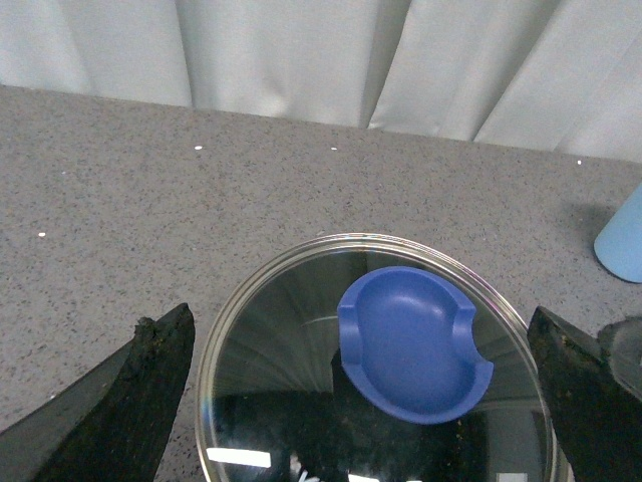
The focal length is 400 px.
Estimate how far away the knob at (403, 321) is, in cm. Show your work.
Actual size ≈ 5.8 cm
Endpoints: (386, 267), (437, 423)
Size in pixels = √((437 - 386)² + (423 - 267)²) = 164 px
Distance = focal length × actual size / size in pixels = 400 × 5.8 / 164 = 14.1 cm
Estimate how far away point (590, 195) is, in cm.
42.9
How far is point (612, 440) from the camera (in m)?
0.07
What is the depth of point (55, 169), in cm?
35.5
